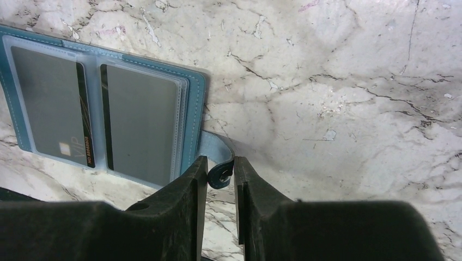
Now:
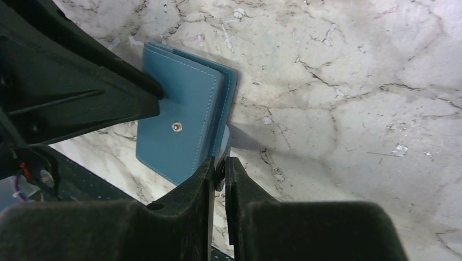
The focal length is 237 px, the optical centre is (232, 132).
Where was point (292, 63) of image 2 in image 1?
[225, 57]
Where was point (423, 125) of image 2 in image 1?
[347, 111]
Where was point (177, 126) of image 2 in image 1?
moved
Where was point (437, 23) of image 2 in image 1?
[353, 17]
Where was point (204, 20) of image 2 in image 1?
[121, 10]
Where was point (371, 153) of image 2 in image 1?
[306, 139]
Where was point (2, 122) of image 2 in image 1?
out of view
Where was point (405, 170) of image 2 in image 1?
[335, 152]
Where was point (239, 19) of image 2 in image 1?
[163, 9]
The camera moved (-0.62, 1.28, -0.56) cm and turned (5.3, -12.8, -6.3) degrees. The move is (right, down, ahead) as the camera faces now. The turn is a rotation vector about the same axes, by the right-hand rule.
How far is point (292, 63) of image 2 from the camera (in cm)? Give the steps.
In image 1: (225, 57)
Lens distortion: small
With the camera's turn undone = (225, 57) rotated by (-5.3, 12.8, 6.3) degrees = (285, 82)
Disparity in y = 82 - 63 = 19 px
Pixels from centre = 82 - 132 = -50 px
Depth = (focal length * move down - pixels from centre * move ahead) / disparity = (237 * 1.28 - (-50) * (-0.56)) / 19 = (303.36 - 28) / 19 = 275.36 / 19 = 14.5 cm
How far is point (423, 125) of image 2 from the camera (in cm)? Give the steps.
In image 1: (347, 111)
Lens distortion: small
With the camera's turn undone = (347, 111) rotated by (-5.3, 12.8, 6.3) degrees = (422, 149)
Disparity in y = 149 - 125 = 24 px
Pixels from centre = 149 - 132 = 17 px
Depth = (focal length * move down - pixels from centre * move ahead) / disparity = (237 * 1.28 - 17 * (-0.56)) / 24 = (303.36 - (-9.52)) / 24 = 312.88 / 24 = 13.0 cm
